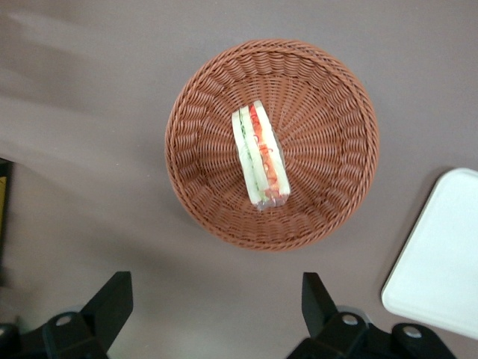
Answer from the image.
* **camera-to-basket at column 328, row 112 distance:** 16.6 inches
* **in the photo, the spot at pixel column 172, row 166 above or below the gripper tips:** above
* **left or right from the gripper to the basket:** right
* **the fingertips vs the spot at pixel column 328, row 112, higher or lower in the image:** lower
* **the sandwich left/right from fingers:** 1.4 inches right
